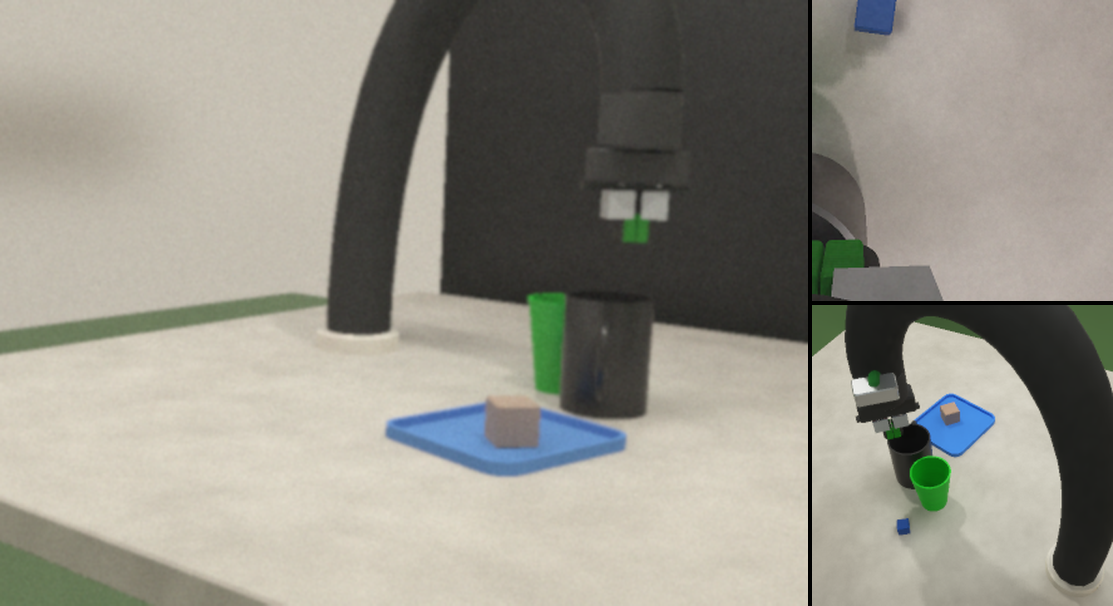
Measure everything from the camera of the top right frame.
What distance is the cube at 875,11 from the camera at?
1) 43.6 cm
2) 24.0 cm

2

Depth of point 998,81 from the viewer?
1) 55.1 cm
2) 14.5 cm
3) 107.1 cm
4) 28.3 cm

4

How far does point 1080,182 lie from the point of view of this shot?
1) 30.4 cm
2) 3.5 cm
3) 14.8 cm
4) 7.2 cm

1

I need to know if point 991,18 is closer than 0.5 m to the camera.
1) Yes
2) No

1

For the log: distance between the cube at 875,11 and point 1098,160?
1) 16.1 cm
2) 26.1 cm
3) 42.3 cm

1

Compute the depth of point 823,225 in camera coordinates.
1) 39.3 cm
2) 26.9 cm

2

